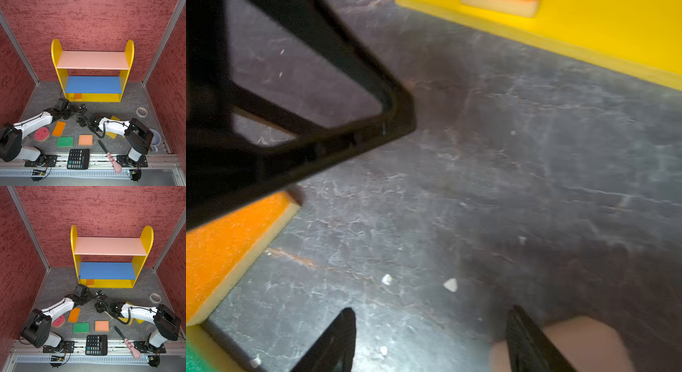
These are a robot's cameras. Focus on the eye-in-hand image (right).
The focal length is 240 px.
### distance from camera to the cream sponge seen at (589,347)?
Relative to the camera, the cream sponge seen at (589,347) sits at a depth of 132 mm.

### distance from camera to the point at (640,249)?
Relative to the camera, the point at (640,249) sits at a depth of 163 mm.

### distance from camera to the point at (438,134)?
Relative to the camera, the point at (438,134) sits at a depth of 207 mm.

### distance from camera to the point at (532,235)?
Relative to the camera, the point at (532,235) sits at a depth of 175 mm.

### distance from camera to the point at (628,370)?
Relative to the camera, the point at (628,370) sits at a depth of 126 mm.

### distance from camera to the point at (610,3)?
Relative to the camera, the point at (610,3) sits at a depth of 202 mm.

